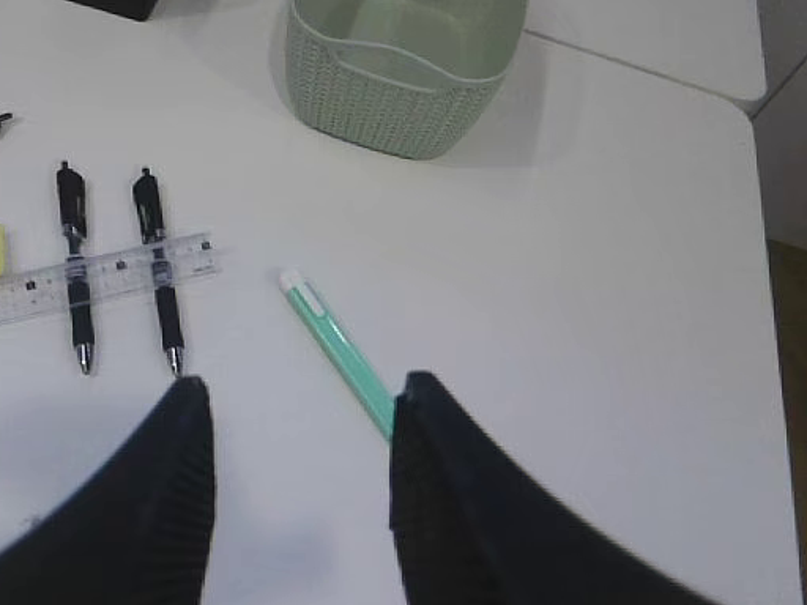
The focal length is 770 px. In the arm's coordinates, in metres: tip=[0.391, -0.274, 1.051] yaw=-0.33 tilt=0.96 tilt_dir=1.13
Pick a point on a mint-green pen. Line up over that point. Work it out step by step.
Mint-green pen: pixel (344, 355)
Where the gripper would land: (190, 593)
Gap right in the image ≈ 0.079 m
Gap up in the image ≈ 0.123 m
Image right, in the arm's axes = (cos(yaw), sin(yaw)) = (cos(-0.33), sin(-0.33)) = (0.946, -0.324)
Image up, in the arm's axes = (-sin(yaw), cos(yaw)) = (0.324, 0.946)
Move = gap right · image right + gap up · image up = 0.079 · (0.946, -0.324) + 0.123 · (0.324, 0.946) = (0.115, 0.091) m
Target = tip + move = (0.391, -0.274) + (0.115, 0.091) = (0.506, -0.183) m
Length of the move = √(0.115² + 0.091²) = 0.147 m
Lined up before the move (within 0.02 m)? 0.147 ≥ 0.02, so no
